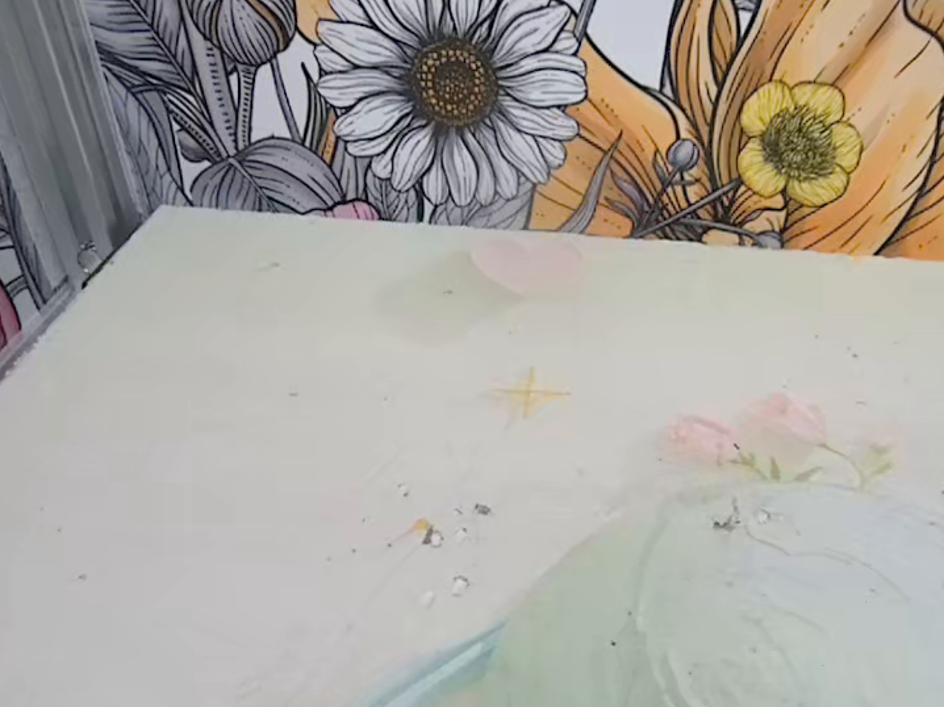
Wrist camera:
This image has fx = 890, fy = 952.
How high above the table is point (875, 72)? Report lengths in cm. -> 8.0
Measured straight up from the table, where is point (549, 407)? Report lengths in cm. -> 0.0
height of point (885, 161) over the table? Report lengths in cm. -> 4.3
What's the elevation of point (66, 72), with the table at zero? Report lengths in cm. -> 5.8
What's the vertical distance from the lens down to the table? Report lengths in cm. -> 20.9
